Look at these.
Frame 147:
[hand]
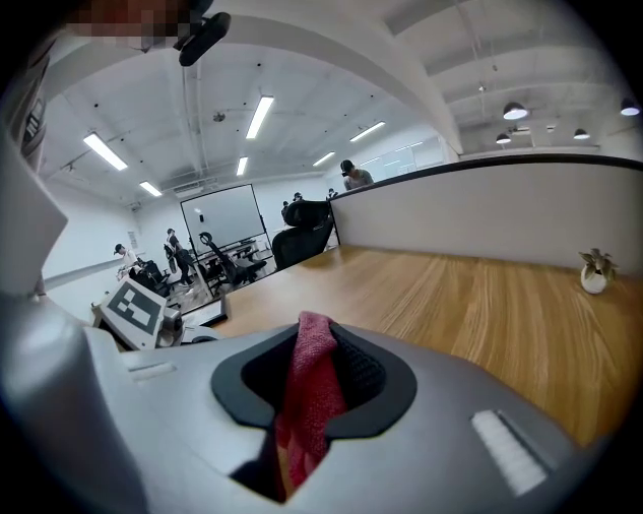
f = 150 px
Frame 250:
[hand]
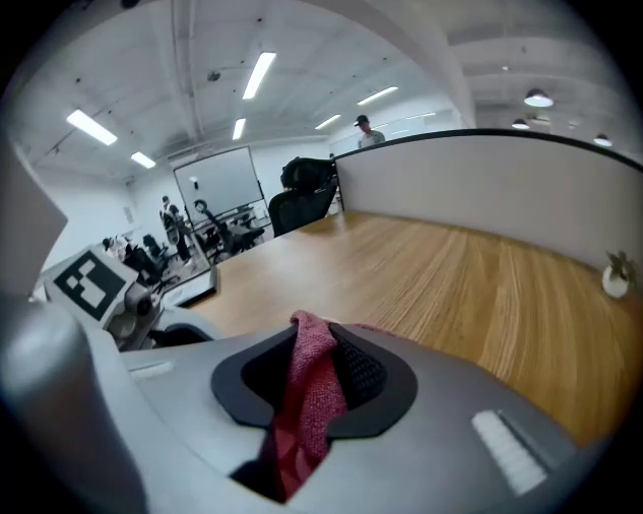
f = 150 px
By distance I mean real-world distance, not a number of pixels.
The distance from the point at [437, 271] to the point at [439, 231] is 0.18 m.
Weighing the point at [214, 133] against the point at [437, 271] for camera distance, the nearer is the point at [437, 271].
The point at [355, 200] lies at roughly 0.63 m from the camera.
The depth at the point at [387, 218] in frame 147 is 0.53 m.
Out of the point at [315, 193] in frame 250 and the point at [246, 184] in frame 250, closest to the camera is the point at [315, 193] in frame 250.
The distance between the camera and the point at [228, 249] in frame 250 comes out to 1.89 m.
